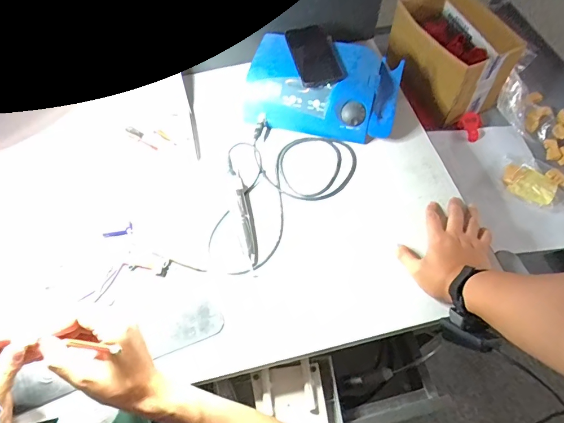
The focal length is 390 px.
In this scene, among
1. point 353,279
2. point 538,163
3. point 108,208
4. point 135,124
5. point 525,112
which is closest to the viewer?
point 353,279

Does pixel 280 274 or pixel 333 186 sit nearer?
pixel 280 274

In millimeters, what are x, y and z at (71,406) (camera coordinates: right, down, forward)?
(-265, 245, 487)

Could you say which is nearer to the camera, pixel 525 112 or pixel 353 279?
pixel 353 279

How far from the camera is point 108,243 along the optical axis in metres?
0.61

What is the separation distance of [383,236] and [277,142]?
26.0cm

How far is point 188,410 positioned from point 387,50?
87.8cm

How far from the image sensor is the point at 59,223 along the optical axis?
62.0 cm

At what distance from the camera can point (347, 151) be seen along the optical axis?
69.2 cm

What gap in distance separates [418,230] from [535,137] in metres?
0.54

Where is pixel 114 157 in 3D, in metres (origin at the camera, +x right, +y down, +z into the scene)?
(-0.294, -0.096, 0.682)

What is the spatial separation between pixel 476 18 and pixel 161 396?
1104 millimetres

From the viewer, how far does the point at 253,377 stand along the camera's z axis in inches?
22.01

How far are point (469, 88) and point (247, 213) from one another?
53.5 centimetres

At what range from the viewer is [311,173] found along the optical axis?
0.67m

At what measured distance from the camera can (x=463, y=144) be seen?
85.0 cm

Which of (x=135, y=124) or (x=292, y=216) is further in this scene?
(x=135, y=124)

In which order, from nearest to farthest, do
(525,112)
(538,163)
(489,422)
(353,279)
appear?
(353,279), (538,163), (525,112), (489,422)

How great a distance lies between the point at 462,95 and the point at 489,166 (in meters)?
0.16

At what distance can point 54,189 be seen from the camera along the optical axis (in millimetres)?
643

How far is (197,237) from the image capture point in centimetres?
60.4

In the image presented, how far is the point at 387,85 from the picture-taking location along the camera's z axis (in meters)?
0.71

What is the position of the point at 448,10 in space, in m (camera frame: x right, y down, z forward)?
(0.405, -0.487, 0.942)
